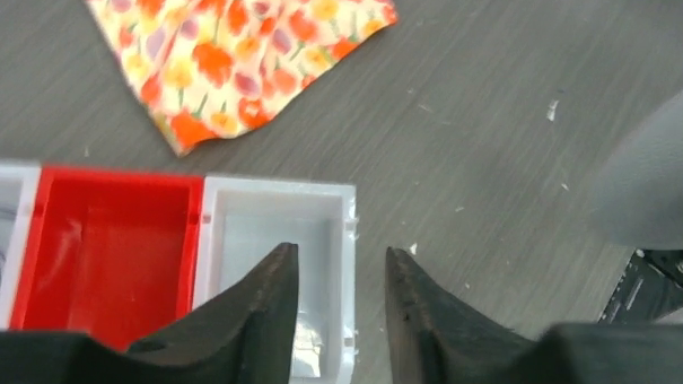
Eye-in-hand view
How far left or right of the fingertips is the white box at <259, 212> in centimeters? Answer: left by 7.7 centimetres
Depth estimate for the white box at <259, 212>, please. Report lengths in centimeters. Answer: 44.2 centimetres
